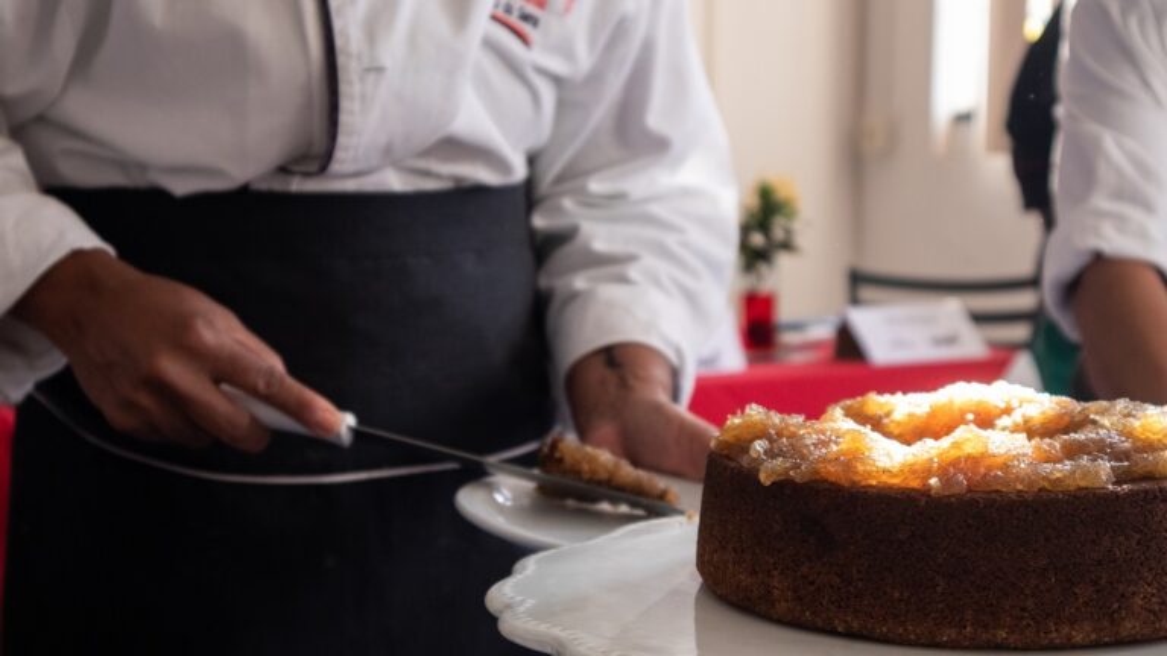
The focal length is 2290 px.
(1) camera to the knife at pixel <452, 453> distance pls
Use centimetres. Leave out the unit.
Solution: 140.2
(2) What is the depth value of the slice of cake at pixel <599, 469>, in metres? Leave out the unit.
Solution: 1.409
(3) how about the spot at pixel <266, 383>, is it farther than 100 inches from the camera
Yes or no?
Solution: No.
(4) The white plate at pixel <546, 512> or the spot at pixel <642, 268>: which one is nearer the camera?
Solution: white plate at pixel <546, 512>
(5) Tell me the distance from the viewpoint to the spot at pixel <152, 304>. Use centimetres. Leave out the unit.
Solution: 146.5
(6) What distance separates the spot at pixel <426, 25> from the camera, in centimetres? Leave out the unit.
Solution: 154.8
